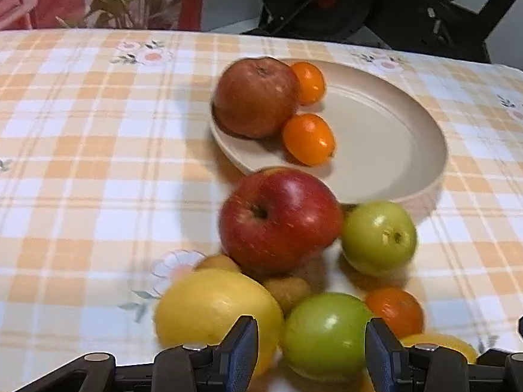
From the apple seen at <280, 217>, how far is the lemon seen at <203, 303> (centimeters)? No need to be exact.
7 cm
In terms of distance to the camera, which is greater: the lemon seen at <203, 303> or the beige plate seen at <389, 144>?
The beige plate
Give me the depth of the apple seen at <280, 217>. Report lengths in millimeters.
232 mm
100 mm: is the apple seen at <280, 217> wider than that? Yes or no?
No
